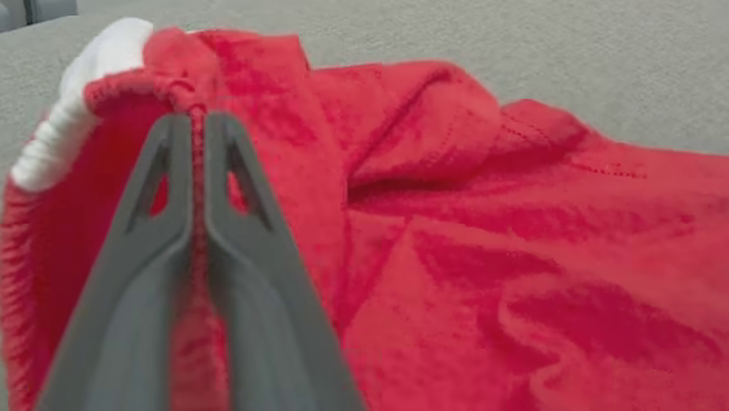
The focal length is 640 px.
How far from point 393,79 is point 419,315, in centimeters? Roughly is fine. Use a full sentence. In the real scene, point 419,315 and point 393,79 are separated by 8 centimeters, point to point.
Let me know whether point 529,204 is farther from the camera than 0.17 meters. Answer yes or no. yes
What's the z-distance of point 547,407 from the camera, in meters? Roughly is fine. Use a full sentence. From the lens, point 547,407 is about 0.18 meters away.
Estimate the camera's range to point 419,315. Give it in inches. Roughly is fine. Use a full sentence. Point 419,315 sits 8 inches from the camera.
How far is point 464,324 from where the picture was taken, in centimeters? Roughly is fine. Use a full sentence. In camera coordinates, point 464,324 has a depth of 20 centimeters.
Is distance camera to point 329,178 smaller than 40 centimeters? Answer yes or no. yes
